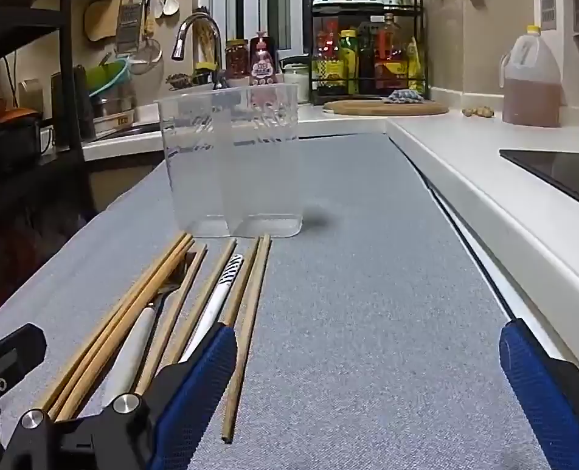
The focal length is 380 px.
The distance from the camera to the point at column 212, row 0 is 132.2 cm.
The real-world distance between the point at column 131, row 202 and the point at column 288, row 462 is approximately 50.5 cm.
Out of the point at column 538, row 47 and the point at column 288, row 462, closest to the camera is the point at column 288, row 462.
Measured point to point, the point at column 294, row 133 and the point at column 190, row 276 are 16.5 cm apart.
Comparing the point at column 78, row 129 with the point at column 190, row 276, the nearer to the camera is the point at column 190, row 276.
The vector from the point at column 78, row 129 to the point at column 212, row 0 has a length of 86.1 cm.
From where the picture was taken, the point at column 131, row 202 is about 56.2 cm away.
